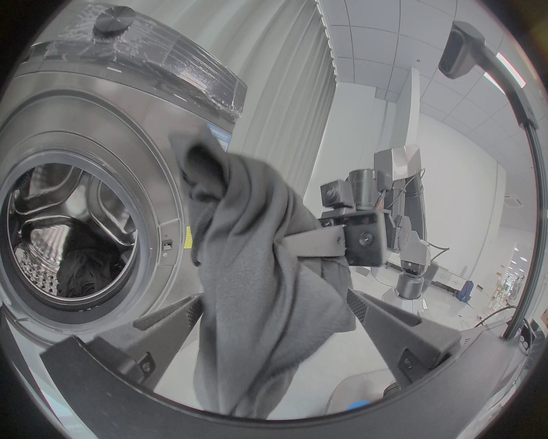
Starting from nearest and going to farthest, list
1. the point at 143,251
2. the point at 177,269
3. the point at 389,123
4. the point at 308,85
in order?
the point at 143,251
the point at 177,269
the point at 308,85
the point at 389,123

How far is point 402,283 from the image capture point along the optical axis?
1.084 feet

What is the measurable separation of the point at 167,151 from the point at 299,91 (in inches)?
59.09

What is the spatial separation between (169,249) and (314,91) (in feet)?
6.676

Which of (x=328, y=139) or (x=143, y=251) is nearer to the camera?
(x=143, y=251)

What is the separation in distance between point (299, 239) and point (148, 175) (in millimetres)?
243

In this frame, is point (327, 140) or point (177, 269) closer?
point (177, 269)

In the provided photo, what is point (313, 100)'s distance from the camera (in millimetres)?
1424

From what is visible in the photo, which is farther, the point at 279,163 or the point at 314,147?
the point at 314,147

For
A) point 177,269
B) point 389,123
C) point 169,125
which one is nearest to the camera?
point 169,125

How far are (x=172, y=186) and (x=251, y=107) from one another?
0.845m

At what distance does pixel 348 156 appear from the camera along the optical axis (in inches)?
83.97

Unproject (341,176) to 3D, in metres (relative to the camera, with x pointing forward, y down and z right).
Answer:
(2.221, -0.690, 1.115)

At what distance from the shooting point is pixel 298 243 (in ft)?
0.325

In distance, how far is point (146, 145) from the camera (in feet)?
0.526

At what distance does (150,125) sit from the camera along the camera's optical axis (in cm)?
15.0

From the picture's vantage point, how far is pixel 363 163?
207.6 centimetres

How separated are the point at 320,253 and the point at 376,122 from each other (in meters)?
2.964

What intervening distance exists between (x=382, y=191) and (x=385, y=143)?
270.7cm

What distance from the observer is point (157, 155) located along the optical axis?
0.596 feet

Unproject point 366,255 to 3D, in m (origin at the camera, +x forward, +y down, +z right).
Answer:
(0.114, 0.032, 0.081)

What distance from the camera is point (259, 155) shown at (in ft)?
3.470

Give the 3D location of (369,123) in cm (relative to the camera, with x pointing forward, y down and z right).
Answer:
(192.3, -159.4, 160.2)
